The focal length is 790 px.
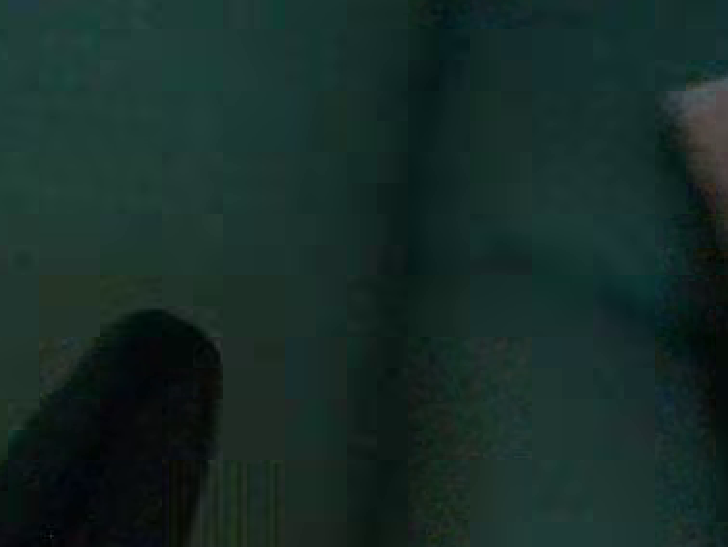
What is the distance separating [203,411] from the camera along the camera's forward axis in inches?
3.81

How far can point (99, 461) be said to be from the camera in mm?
71

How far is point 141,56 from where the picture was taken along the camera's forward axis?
167 mm

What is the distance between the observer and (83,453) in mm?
70

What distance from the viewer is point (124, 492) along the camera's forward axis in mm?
74

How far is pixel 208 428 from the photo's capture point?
9.9 cm

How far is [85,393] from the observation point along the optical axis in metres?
0.078

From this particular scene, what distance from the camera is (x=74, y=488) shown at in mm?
67
